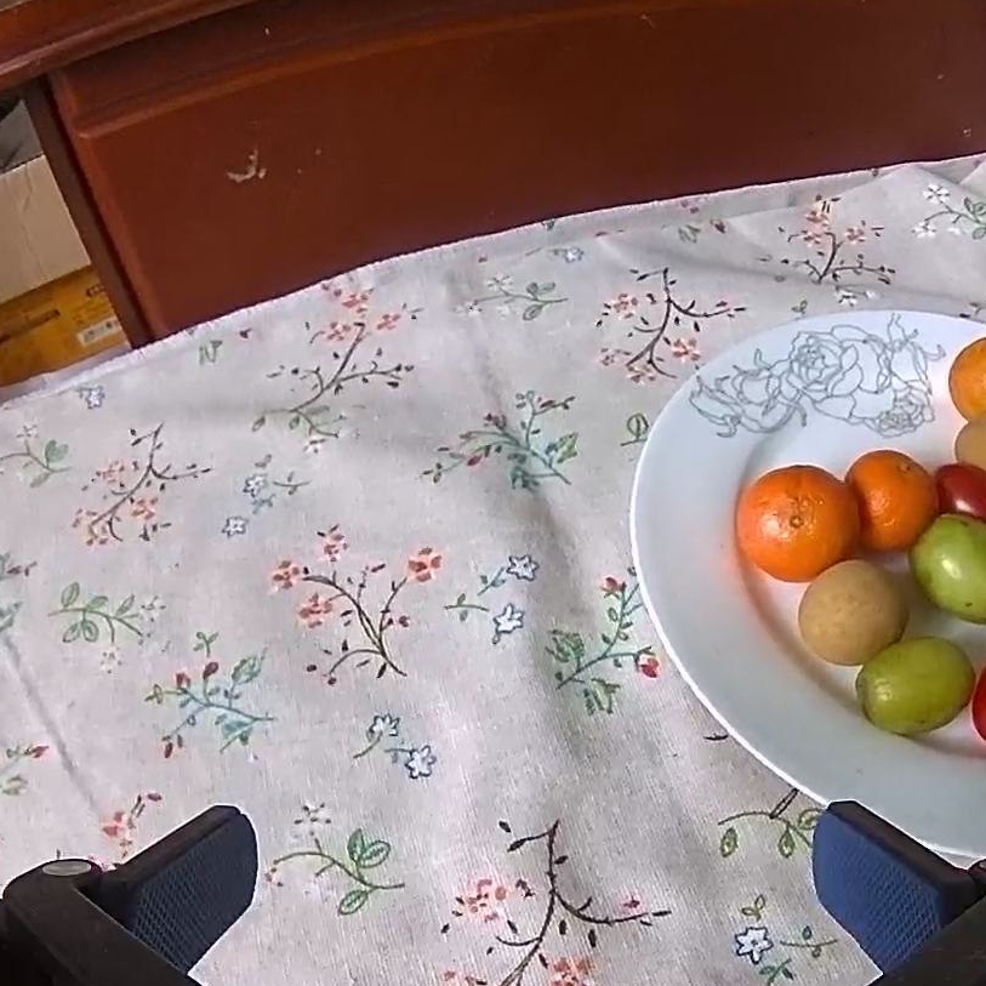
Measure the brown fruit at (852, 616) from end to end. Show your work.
Actual size ≈ 2.5 cm
Endpoints: (823, 572), (876, 652)
Apparent size = sqrt((876 - 823)^2 + (652 - 572)^2) = 96 px
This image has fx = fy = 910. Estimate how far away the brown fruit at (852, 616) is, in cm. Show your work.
Depth = focal length * actual size / apparent size = 910 * 2.5 / 96 = 23.7 cm
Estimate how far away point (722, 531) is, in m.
0.261
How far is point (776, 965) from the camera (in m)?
0.196
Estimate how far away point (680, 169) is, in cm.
35.2
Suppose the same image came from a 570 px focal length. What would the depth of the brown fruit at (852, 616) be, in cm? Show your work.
Depth = focal length * actual size / apparent size = 570 * 2.5 / 96 = 14.8 cm
